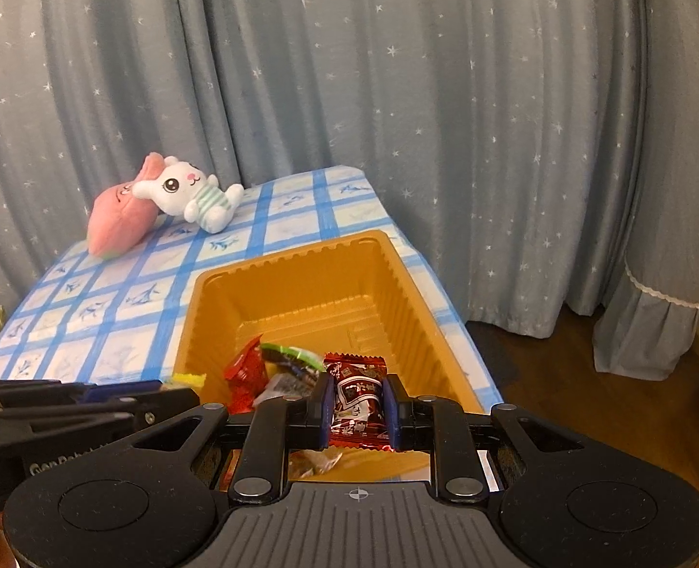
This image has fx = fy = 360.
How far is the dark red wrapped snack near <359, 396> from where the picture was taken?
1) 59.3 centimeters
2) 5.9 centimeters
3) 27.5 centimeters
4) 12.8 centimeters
4) 12.8 centimeters

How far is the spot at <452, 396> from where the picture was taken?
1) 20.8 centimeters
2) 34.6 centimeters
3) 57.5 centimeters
1) 20.8 centimeters

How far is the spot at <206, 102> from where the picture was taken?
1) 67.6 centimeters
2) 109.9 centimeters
1) 67.6 centimeters

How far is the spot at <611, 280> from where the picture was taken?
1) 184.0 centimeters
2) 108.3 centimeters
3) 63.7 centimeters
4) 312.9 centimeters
2) 108.3 centimeters

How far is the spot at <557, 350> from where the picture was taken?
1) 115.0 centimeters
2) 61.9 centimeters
1) 115.0 centimeters

